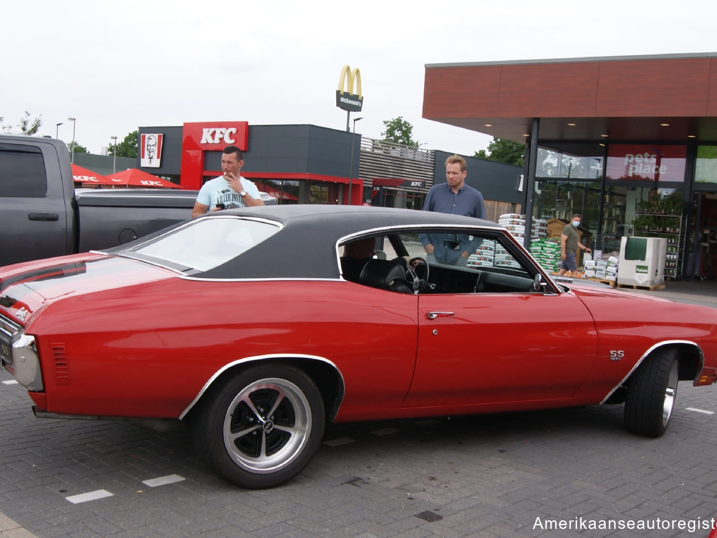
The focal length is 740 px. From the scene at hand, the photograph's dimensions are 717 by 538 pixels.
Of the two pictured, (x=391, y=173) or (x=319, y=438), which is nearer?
(x=319, y=438)

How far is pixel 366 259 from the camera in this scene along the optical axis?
170 inches

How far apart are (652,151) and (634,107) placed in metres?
4.35

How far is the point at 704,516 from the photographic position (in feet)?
12.1

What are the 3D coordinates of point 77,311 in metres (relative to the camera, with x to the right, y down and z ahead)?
(-1.24, 0.19, 3.26)

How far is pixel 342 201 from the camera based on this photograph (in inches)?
1634

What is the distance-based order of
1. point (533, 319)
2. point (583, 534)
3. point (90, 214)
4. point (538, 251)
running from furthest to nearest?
point (538, 251)
point (90, 214)
point (533, 319)
point (583, 534)

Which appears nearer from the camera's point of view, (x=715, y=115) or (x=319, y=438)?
(x=319, y=438)

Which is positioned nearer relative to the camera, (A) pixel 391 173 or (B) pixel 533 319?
(B) pixel 533 319

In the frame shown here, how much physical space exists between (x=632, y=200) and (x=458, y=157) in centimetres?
1388

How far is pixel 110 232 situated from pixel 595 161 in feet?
52.7

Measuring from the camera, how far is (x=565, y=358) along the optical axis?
14.7 feet

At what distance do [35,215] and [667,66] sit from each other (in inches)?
519

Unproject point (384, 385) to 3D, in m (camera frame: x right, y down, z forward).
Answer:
(0.14, 0.62, 3.93)

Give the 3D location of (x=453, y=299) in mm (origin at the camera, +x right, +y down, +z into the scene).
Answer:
(545, 173, 4231)

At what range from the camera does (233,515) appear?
333 centimetres

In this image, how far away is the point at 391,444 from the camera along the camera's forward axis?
15.0 feet

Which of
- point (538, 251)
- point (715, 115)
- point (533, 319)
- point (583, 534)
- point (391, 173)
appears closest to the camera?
point (583, 534)

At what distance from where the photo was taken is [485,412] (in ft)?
14.9

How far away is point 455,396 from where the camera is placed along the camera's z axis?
4216mm

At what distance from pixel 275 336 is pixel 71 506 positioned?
46.5 inches

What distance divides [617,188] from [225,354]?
18328 millimetres

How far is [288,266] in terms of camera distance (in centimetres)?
383
